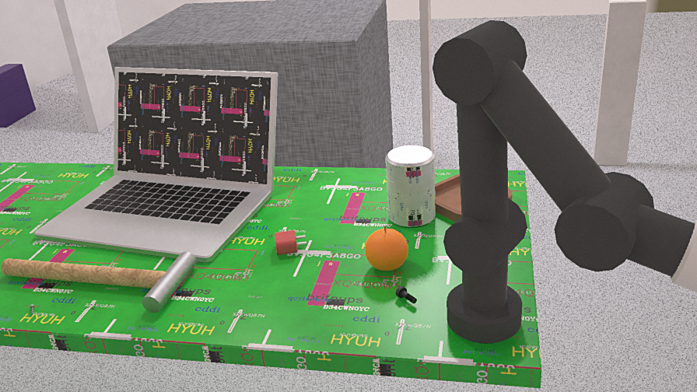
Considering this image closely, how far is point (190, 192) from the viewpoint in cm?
117.7

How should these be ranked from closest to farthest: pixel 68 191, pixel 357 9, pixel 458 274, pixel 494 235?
pixel 494 235 → pixel 458 274 → pixel 68 191 → pixel 357 9

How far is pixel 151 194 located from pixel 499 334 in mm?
679

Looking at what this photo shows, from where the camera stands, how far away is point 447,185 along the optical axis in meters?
1.140

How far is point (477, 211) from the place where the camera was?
2.395 ft

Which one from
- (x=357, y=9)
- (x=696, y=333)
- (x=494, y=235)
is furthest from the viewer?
(x=357, y=9)

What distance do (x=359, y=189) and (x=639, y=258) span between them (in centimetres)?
62.0

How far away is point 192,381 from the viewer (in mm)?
1839

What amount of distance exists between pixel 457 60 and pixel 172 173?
719mm

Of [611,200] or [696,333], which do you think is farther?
[696,333]

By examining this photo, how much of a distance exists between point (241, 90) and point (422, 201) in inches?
15.06

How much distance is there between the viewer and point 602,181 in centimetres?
61.5

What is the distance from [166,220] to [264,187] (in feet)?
0.575

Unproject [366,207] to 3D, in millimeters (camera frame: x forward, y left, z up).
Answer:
(1109, -29, -19)

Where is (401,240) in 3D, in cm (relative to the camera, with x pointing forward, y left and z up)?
(92.0, -7.3, -6.1)

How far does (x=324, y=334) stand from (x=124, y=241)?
0.397 m

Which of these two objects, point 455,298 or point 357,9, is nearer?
point 455,298

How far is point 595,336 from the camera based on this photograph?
1.879 meters

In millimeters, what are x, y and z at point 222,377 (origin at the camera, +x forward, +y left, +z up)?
(1844, 347, -498)

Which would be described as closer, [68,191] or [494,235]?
[494,235]

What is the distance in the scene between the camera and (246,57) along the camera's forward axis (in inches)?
78.00

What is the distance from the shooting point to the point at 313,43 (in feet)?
6.301

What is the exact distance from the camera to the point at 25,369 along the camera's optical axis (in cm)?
193.7
